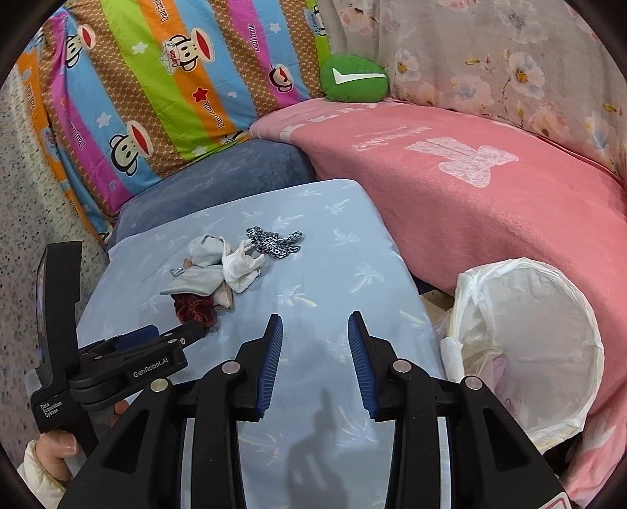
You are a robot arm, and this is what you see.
Compute the depth of the sofa seen at (470, 188) in camera coordinates. Round it. about 34 centimeters
Point (272, 71) — depth? Round it. about 83 centimeters
I want to know how far point (388, 92) is from the camera. Round it. about 98 centimeters
How far apart, point to point, are point (333, 439) and the sofa seen at (470, 188)? Round it. about 41 centimeters
Next: depth of point (236, 307) minus depth of point (301, 372). Round it. about 8 centimeters
